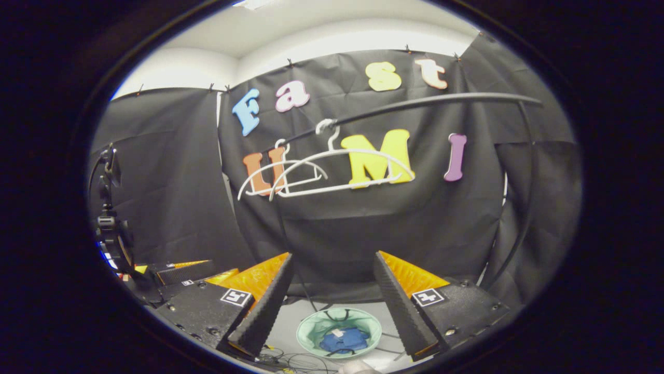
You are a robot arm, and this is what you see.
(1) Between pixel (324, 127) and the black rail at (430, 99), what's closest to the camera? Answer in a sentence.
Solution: Of the two, pixel (324, 127) and the black rail at (430, 99), the one nearest the camera is the black rail at (430, 99).
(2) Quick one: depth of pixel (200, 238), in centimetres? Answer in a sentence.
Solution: Pixel (200, 238) appears at a camera distance of 85.2 centimetres.
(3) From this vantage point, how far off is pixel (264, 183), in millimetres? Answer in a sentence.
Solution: The estimated depth of pixel (264, 183) from the camera is 859 millimetres.
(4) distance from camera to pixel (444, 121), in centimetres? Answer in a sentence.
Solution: From the lens, pixel (444, 121) is about 67.7 centimetres away.
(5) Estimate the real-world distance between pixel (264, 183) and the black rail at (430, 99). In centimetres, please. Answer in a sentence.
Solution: Taking depth into account, pixel (264, 183) and the black rail at (430, 99) are 86.2 centimetres apart.
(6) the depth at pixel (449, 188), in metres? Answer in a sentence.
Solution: From where the picture was taken, pixel (449, 188) is about 0.764 metres away.
